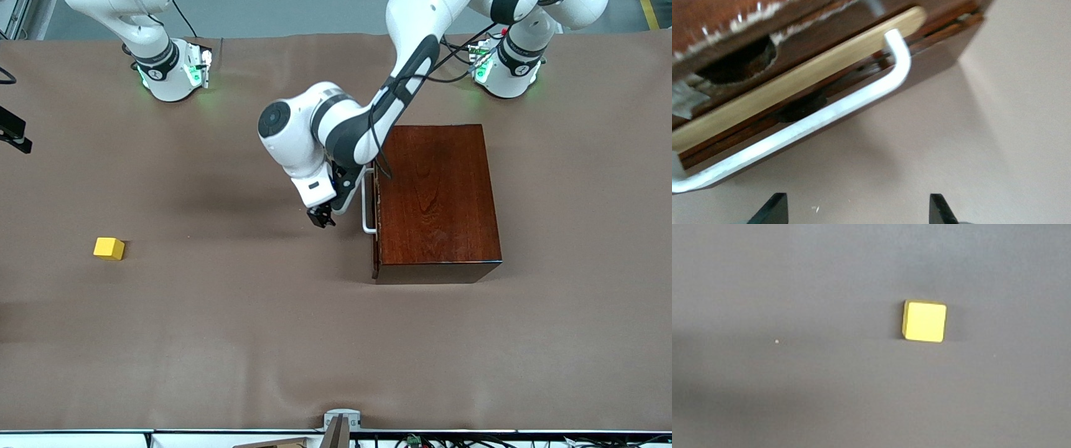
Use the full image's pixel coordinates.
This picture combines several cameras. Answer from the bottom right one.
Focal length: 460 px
Grasp planning: width of the yellow block at column 923, row 320? Use a full sentence.
The span of the yellow block at column 923, row 320 from edge to edge is 5.6 cm.
